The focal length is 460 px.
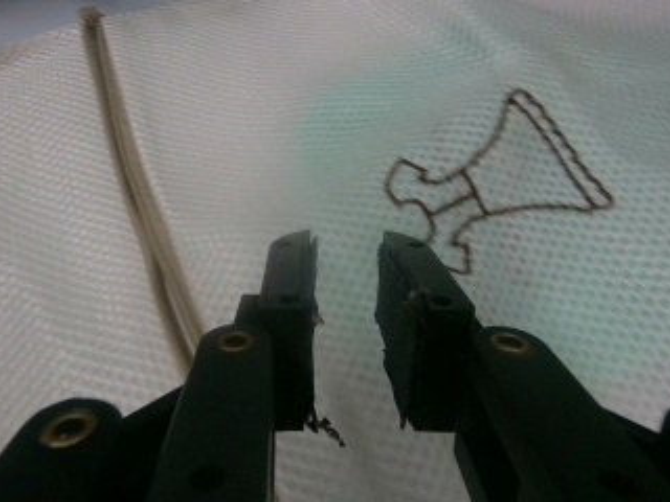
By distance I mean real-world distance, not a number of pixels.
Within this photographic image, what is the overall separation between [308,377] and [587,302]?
4.43 inches

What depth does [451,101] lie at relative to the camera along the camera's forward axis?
0.609 feet

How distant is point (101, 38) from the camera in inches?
8.84

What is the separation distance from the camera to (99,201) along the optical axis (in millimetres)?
173

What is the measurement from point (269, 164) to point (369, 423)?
0.109m

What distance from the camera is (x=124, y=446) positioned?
0.060 metres

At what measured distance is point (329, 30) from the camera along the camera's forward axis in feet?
0.757

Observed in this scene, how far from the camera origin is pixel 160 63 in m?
0.218

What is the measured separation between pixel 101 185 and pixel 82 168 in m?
0.014

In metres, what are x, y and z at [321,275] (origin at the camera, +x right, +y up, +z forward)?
(-0.005, -0.008, 0.150)

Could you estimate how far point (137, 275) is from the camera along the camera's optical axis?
0.157 m

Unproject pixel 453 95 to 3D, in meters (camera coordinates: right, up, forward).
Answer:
(0.047, 0.063, 0.187)

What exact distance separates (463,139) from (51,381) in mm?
166

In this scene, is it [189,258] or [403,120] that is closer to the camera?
[189,258]

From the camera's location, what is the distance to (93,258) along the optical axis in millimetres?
161

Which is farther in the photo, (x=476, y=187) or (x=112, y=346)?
(x=476, y=187)

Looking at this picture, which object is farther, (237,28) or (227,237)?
(237,28)
